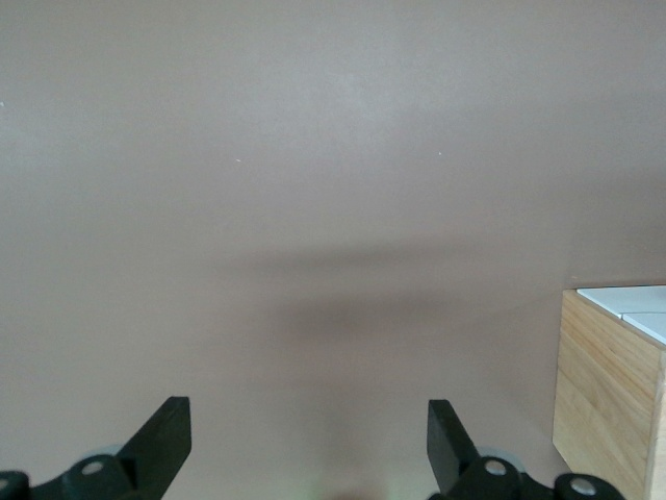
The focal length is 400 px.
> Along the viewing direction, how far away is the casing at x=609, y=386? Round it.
18 inches
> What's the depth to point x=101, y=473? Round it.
4 inches
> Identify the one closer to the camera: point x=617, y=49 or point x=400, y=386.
Point x=617, y=49
